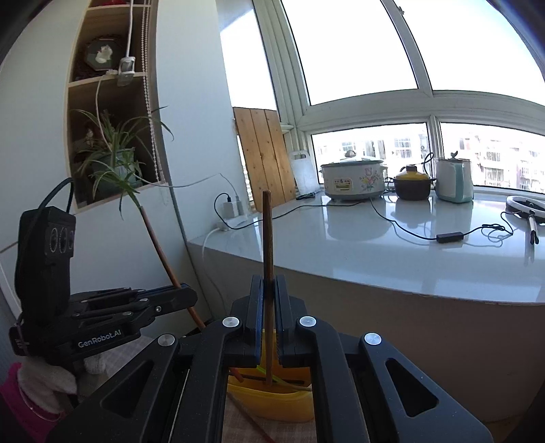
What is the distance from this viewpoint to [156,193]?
1.784ft

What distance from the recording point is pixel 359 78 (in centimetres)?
73.2

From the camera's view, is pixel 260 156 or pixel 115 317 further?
pixel 260 156

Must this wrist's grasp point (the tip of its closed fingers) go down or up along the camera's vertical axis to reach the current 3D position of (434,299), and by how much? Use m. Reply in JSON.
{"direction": "down", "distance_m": 0.060}

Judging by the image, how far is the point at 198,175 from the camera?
637 mm

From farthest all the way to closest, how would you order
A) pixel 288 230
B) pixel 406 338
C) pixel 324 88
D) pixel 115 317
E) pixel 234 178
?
pixel 324 88
pixel 234 178
pixel 288 230
pixel 406 338
pixel 115 317

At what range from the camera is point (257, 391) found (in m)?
0.181

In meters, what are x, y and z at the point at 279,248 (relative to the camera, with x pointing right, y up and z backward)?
(0.025, -0.049, -0.459)

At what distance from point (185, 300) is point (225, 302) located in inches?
17.10

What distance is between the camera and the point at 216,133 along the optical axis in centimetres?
66.4

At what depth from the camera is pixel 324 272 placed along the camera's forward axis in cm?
32.8

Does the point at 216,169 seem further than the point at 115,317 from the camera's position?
Yes

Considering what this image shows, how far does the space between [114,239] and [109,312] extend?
0.463 metres

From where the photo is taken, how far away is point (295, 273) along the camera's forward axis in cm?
35.6

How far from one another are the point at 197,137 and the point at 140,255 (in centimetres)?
40.9

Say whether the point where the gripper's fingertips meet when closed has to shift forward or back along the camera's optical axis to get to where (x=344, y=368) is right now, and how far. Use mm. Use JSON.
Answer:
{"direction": "back", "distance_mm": 78}

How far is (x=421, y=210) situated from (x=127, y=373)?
67.8 centimetres

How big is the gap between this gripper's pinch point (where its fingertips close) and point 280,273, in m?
0.257

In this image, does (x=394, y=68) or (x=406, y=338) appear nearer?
(x=406, y=338)

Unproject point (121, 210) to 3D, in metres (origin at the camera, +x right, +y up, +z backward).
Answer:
(-0.400, 0.045, -0.470)

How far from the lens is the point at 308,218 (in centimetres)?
63.9

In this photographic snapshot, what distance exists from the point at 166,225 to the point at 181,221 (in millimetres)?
48

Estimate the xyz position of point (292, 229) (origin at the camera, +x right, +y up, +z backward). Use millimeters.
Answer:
(65, -8, -563)

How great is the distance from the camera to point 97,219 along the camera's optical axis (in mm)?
416

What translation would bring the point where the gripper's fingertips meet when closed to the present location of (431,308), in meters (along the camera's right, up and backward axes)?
(0.219, -0.075, -0.075)

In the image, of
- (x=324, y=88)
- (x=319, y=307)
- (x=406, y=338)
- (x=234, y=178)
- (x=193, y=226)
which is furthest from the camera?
(x=324, y=88)

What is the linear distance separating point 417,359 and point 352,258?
223 mm
